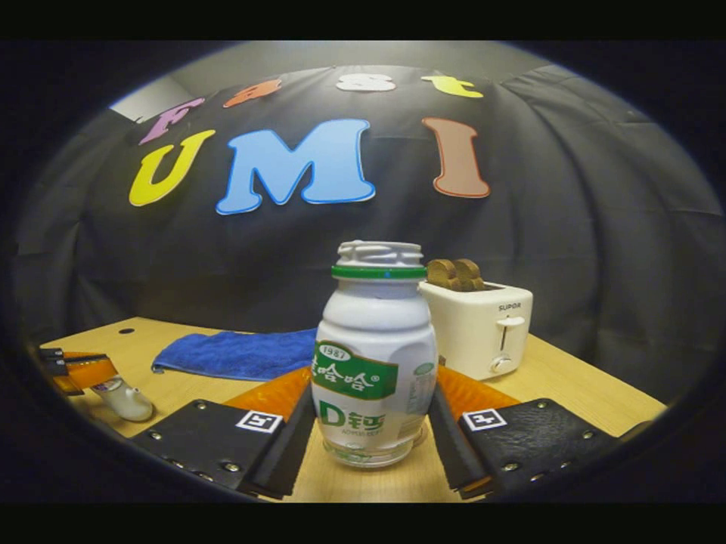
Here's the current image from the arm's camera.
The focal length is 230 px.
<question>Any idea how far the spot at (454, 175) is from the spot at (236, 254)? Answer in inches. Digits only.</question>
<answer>21.8</answer>
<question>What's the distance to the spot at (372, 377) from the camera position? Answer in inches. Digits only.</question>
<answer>3.2</answer>
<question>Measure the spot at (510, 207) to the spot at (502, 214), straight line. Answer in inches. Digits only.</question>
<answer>1.7</answer>
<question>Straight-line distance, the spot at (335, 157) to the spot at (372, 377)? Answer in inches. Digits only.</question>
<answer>19.8</answer>
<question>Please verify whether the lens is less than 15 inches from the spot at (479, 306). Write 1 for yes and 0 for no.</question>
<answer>1</answer>
